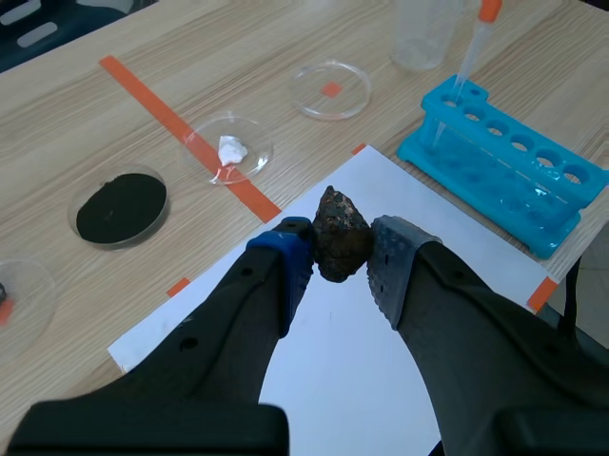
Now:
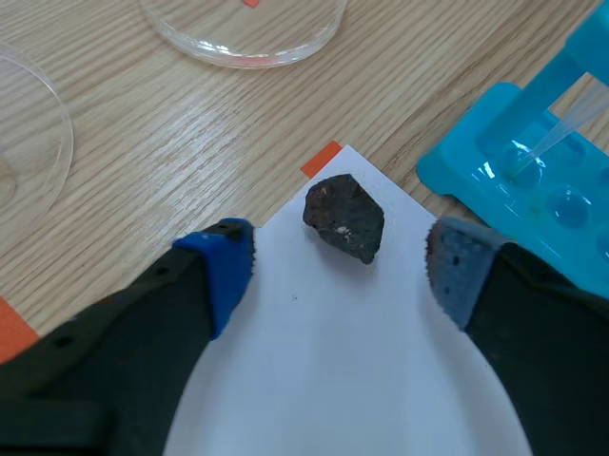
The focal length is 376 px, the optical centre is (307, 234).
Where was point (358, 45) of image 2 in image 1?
[375, 109]
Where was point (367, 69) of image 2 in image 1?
[379, 118]
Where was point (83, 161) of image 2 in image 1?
[275, 150]
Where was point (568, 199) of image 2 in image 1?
[453, 158]
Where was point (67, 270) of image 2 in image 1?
[273, 180]
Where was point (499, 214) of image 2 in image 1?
[424, 164]
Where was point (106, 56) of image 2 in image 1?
[280, 117]
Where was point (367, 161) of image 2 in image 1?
[376, 150]
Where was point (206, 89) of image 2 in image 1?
[316, 127]
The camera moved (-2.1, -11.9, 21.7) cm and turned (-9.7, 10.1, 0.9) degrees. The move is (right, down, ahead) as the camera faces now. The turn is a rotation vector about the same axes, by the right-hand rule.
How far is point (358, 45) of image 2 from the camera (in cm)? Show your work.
Match in image 1: (375, 109)
Lens distortion: small
Without the rotation = (375, 109) rotated by (9.7, -10.1, -0.9) degrees = (308, 35)
Disparity in x = 308 - 358 = -50 px
Pixels from centre = 308 - 307 = 1 px
Depth = (focal length × move right - pixels from centre × move ahead) / disparity = (376 × (-2.1) - 1 × 21.7) / (-50) = (-789.6 - 21.7) / (-50) = -811.3 / (-50) = 16.2 cm
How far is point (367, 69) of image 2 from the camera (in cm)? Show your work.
Match in image 1: (379, 118)
Lens distortion: small
Without the rotation = (379, 118) rotated by (9.7, -10.1, -0.9) degrees = (312, 46)
Disparity in x = 312 - 367 = -55 px
Pixels from centre = 312 - 307 = 5 px
Depth = (focal length × move right - pixels from centre × move ahead) / disparity = (376 × (-2.1) - 5 × 21.7) / (-55) = (-789.6 - 108.5) / (-55) = -898.1 / (-55) = 16.3 cm
